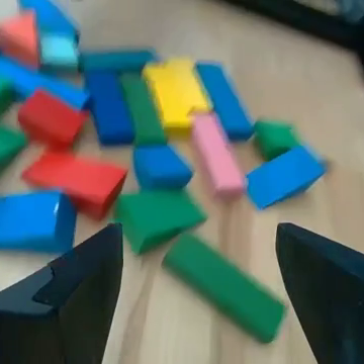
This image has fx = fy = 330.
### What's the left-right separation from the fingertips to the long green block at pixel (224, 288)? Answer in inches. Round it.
Right by 1in

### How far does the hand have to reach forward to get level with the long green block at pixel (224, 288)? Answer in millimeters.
56mm

